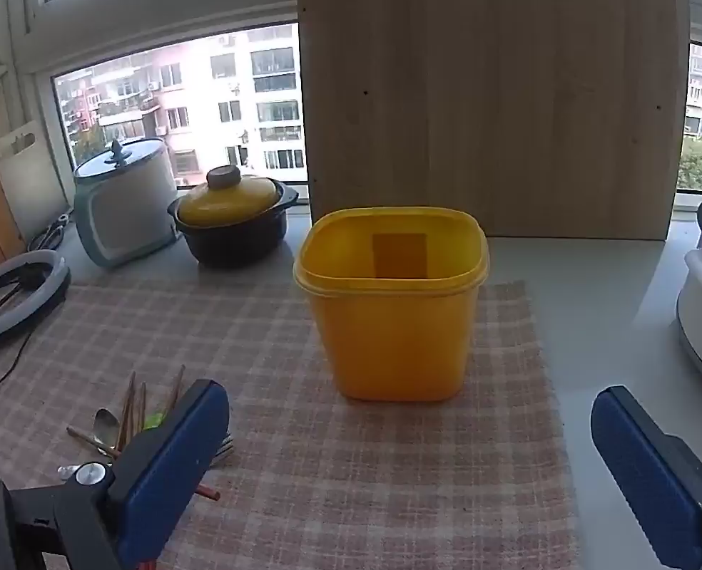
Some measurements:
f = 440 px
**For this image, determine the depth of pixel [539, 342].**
The camera is 420 millimeters from pixel [539, 342].

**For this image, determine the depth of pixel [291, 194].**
The camera is 602 millimeters from pixel [291, 194].

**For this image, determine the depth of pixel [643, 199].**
The camera is 531 millimeters from pixel [643, 199].

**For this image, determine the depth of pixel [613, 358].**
The camera is 388 millimeters from pixel [613, 358].

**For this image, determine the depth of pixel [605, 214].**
The camera is 556 millimeters from pixel [605, 214].

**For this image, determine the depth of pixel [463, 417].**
The camera is 364 millimeters from pixel [463, 417].

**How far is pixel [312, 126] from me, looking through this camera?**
579 millimeters or so.

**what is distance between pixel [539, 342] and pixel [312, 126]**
~406 millimeters

